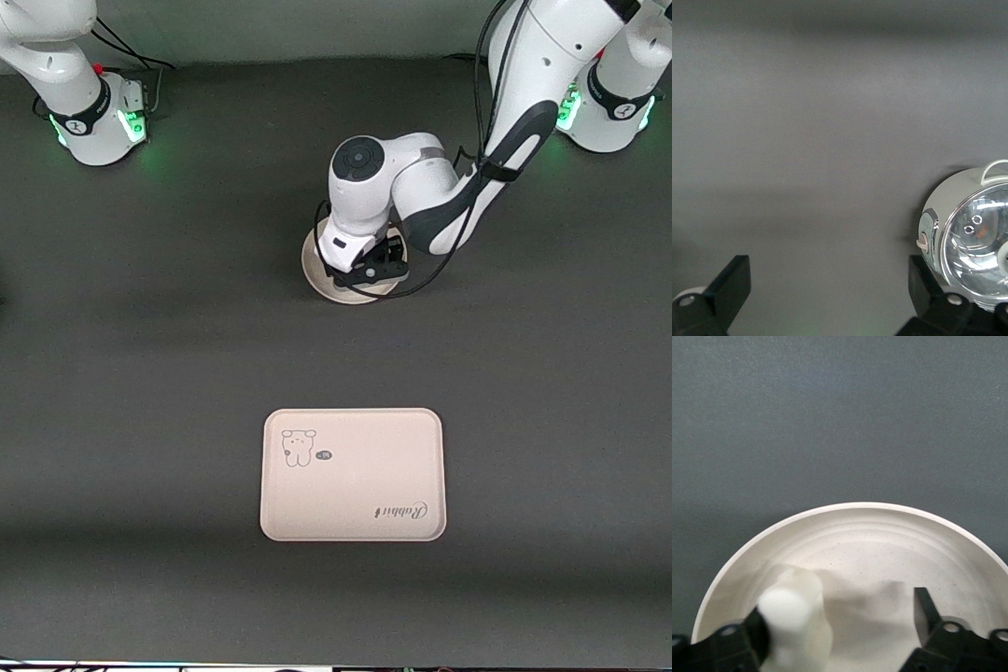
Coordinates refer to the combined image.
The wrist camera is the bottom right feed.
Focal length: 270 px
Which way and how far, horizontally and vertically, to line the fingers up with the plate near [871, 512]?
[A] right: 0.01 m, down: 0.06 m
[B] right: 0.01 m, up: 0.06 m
[B] right: 0.01 m, up: 0.06 m
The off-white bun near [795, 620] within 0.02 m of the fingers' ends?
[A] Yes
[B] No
[B] No
